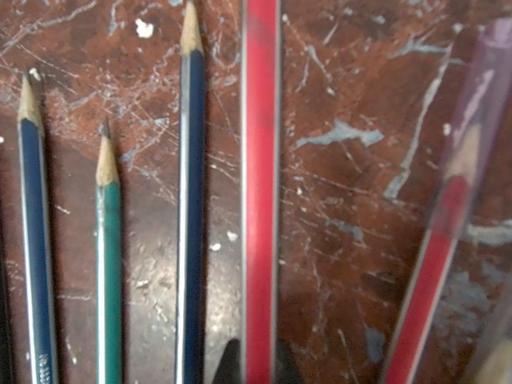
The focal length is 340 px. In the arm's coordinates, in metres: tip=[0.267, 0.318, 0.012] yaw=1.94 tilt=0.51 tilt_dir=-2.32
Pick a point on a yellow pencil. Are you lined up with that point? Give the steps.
Yellow pencil: at (483, 383)
Spot straight below the gripper: (257, 354)
Error right in the image ≈ 0.057 m
Error up in the image ≈ 0.000 m
Image right, in the arm's axes = (cos(yaw), sin(yaw)) = (cos(1.94), sin(1.94)) = (-0.361, 0.933)
Image up, in the arm's axes = (-sin(yaw), cos(yaw)) = (-0.933, -0.361)
Move = error right × image right + error up × image up = 0.057 × (-0.361, 0.933) + 0.000 × (-0.933, -0.361) = (-0.021, 0.053) m
Target = tip + move = (0.267, 0.318) + (-0.021, 0.053) = (0.246, 0.371) m
Distance to move = √((-0.021)² + 0.053²) = 0.057 m
Lined up (within 0.02 m)? 0.057 ≥ 0.02, so no
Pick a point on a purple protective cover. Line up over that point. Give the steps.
Purple protective cover: at (486, 102)
Spot straight below the gripper: (257, 354)
Error right in the image ≈ 0.056 m
Error up in the image ≈ 0.064 m
Image right, in the arm's axes = (cos(yaw), sin(yaw)) = (cos(1.94), sin(1.94)) = (-0.361, 0.933)
Image up, in the arm's axes = (-sin(yaw), cos(yaw)) = (-0.933, -0.361)
Move = error right × image right + error up × image up = 0.056 × (-0.361, 0.933) + 0.064 × (-0.933, -0.361) = (-0.080, 0.029) m
Target = tip + move = (0.267, 0.318) + (-0.080, 0.029) = (0.187, 0.347) m
Distance to move = √((-0.080)² + 0.029²) = 0.085 m
Lined up to begin with (within 0.02 m)? 0.085 ≥ 0.02, so no
